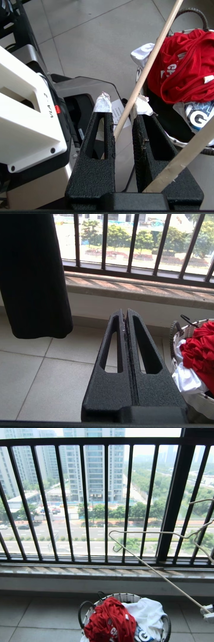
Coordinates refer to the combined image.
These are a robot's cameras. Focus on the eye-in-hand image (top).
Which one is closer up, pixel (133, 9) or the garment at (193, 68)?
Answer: the garment at (193, 68)
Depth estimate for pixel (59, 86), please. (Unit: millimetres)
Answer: 787 mm
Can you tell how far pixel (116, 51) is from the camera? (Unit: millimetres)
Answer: 1074 mm
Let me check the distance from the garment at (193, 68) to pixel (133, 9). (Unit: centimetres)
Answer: 80 cm
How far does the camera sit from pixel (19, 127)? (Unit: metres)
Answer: 0.31 m
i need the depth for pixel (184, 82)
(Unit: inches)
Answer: 20 in
